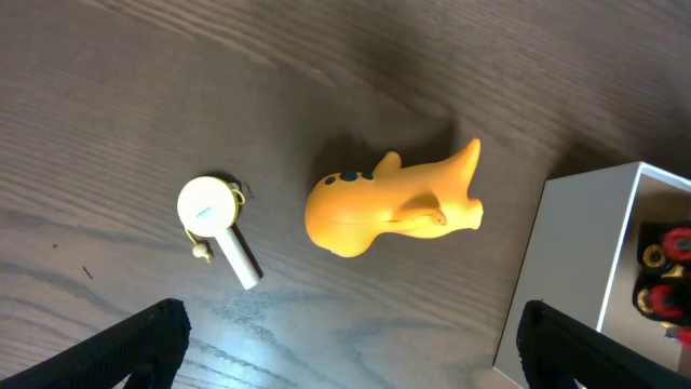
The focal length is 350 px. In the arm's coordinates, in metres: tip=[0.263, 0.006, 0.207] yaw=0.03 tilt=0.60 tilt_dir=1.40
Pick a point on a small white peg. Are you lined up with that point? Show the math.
Small white peg: at (209, 206)
Spot straight below the gripper: (313, 264)
Offset right in the picture ≈ -0.087 m
Offset up in the picture ≈ 0.047 m
Picture right, in the arm's axes = (cos(yaw), sin(yaw)) = (cos(0.03), sin(0.03)) = (1.000, 0.030)
Picture up, in the arm's axes = (-sin(yaw), cos(yaw)) = (-0.030, 1.000)
Move = offset right × picture right + offset up × picture up = -0.087 × (1.000, 0.030) + 0.047 × (-0.030, 1.000) = (-0.088, 0.044) m
Target = tip + move = (0.263, 0.006) + (-0.088, 0.044) = (0.175, 0.050) m
Distance to move = √((-0.088)² + 0.044²) = 0.098 m
Lined up (within 0.02 m)? 0.098 ≥ 0.02, so no
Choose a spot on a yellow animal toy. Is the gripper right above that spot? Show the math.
Yellow animal toy: at (389, 203)
Spot straight below the gripper: (313, 264)
Offset right in the picture ≈ 0.051 m
Offset up in the picture ≈ 0.047 m
Picture right, in the arm's axes = (cos(yaw), sin(yaw)) = (cos(0.03), sin(0.03)) = (1.000, 0.030)
Picture up, in the arm's axes = (-sin(yaw), cos(yaw)) = (-0.030, 1.000)
Move = offset right × picture right + offset up × picture up = 0.051 × (1.000, 0.030) + 0.047 × (-0.030, 1.000) = (0.050, 0.049) m
Target = tip + move = (0.263, 0.006) + (0.050, 0.049) = (0.313, 0.055) m
Distance to move = √(0.050² + 0.049²) = 0.070 m
Lined up (within 0.02 m)? 0.070 ≥ 0.02, so no
